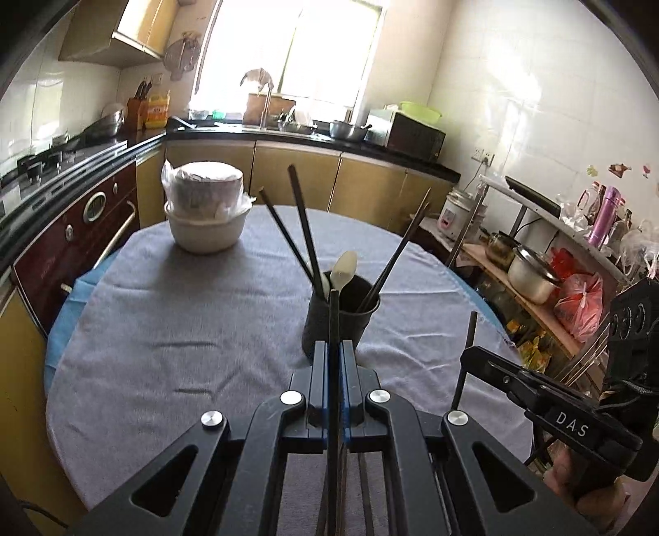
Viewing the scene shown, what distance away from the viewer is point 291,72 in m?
1.234

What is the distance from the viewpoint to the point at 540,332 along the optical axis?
0.750 m

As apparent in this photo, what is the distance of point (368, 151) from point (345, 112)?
668mm

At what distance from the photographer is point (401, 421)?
0.217 feet

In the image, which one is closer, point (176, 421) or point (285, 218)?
point (176, 421)

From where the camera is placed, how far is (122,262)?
36.3cm

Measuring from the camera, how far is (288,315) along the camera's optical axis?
0.377 metres

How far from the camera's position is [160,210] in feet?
3.018

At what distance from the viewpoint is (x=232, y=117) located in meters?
1.303

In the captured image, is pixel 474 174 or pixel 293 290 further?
pixel 474 174

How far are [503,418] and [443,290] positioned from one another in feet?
1.061

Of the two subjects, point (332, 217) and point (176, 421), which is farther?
point (332, 217)

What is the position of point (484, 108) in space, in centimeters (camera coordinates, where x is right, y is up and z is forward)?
(100.5, 112.2, 110.3)

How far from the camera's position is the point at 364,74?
133.7 centimetres

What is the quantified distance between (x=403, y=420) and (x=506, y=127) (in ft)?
5.541

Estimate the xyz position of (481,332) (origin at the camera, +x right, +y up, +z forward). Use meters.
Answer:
(0.313, -0.100, 0.446)

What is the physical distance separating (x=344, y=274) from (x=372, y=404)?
0.241 metres

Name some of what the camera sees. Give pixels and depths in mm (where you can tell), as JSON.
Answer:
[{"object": "cup", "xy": [342, 317]}, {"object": "window", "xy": [288, 45]}, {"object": "chopsticks", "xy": [305, 231], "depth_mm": 230}]
